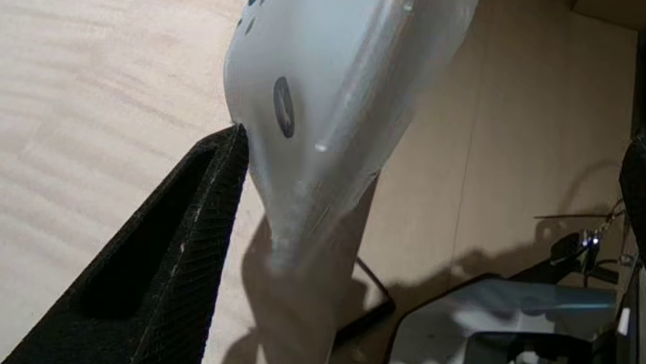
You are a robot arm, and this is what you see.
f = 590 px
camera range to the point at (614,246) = 564 mm
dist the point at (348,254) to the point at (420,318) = 532 mm
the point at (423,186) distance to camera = 1142 mm
